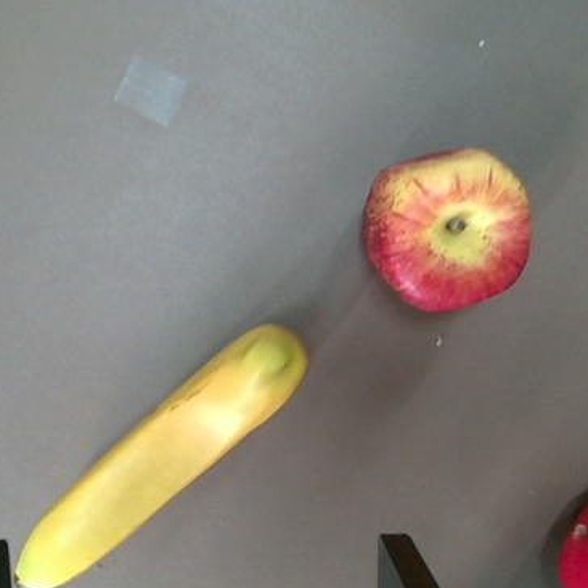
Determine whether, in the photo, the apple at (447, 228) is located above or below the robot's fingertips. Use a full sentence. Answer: In the photo, the apple at (447, 228) is above the robot's fingertips.
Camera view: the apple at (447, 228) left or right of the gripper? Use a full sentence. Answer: To bring the tool in line with the apple at (447, 228), nudge it right.
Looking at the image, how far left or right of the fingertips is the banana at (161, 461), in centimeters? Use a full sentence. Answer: Measured sideways from the fingers, the position of the banana at (161, 461) is 2.5 cm left.
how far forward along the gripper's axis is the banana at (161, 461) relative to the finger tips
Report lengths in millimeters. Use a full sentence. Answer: Measured along the approach axis, the fingertips are short of the banana at (161, 461) by 122 mm.
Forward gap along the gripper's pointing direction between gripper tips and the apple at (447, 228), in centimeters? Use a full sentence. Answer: The forward distance from the fingertips along the approach axis to the apple at (447, 228) is 9.7 cm.
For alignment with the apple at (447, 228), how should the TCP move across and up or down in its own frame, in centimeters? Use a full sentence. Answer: The in-plane displacement from the gripper axis to the apple at (447, 228) amounts to 9.6 cm right and 8.9 cm up.
